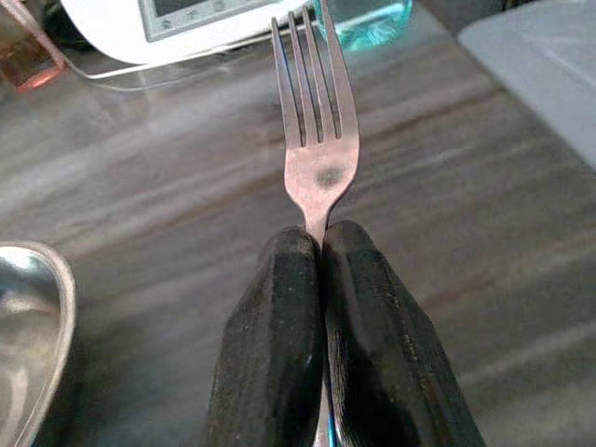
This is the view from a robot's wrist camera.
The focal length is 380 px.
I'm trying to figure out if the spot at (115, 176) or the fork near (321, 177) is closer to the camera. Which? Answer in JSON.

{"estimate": "fork near (321, 177)"}

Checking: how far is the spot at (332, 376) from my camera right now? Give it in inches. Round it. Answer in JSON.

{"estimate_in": 3}

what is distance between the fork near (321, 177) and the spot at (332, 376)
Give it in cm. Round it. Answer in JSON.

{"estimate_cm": 6}

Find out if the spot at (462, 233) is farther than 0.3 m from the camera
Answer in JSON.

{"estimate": false}

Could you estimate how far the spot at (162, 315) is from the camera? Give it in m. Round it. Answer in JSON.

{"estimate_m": 0.16}

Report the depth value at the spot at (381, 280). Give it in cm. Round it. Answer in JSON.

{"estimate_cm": 7}

